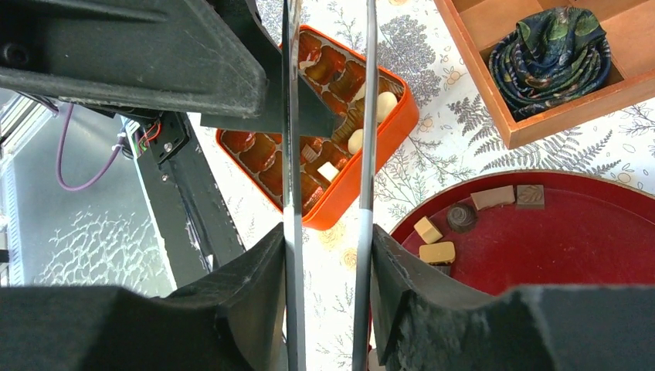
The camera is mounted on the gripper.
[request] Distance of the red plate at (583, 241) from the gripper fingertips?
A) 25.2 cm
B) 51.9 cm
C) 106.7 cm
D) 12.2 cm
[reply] A
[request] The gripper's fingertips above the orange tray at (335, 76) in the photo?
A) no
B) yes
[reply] A
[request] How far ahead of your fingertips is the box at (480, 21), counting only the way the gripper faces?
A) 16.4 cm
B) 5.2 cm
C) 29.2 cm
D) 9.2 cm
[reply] C
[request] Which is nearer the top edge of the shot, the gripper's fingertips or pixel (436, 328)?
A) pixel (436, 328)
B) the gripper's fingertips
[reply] B
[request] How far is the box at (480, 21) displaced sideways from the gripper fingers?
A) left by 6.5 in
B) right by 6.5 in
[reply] B
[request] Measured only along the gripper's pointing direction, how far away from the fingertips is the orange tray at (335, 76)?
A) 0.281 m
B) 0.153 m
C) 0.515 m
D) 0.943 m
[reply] A
